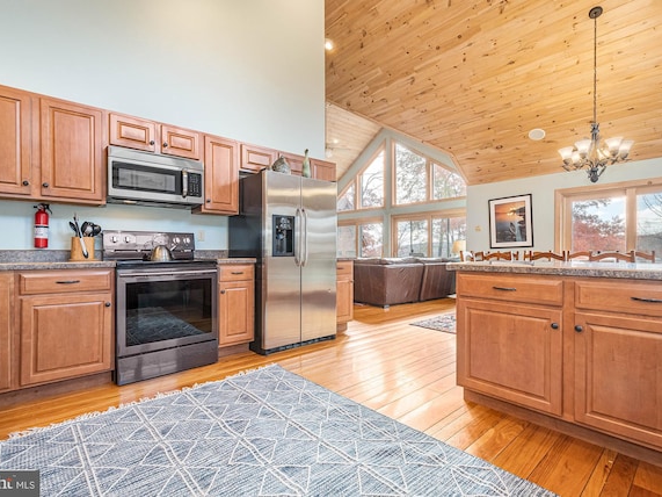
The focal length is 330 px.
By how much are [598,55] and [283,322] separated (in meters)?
5.28

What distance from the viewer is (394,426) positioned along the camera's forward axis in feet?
6.19

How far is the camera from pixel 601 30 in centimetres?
412

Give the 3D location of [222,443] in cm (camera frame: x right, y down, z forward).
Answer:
(-56, 101, 171)

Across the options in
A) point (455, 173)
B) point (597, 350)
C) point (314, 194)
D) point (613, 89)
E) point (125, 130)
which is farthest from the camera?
point (455, 173)

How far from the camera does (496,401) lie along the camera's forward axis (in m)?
2.12

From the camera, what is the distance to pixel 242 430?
72.2 inches

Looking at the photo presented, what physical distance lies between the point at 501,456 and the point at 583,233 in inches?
233

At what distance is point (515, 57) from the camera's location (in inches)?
188

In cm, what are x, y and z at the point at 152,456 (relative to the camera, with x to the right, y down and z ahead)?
(-86, 100, 159)

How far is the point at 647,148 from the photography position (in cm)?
509

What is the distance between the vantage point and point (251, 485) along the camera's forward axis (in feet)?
4.63

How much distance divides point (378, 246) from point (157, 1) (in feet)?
28.3

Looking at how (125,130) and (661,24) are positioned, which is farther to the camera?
(661,24)

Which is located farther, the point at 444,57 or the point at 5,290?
the point at 444,57

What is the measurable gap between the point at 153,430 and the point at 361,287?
4.40 metres

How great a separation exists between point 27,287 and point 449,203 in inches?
339

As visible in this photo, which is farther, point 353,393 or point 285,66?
point 285,66

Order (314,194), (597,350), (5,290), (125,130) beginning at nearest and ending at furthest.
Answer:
1. (597,350)
2. (5,290)
3. (125,130)
4. (314,194)

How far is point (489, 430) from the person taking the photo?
74.1 inches

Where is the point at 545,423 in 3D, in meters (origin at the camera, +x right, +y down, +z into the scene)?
(1.24, 1.01, 1.91)

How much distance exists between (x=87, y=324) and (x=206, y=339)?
896 millimetres

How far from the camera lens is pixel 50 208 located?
102 inches
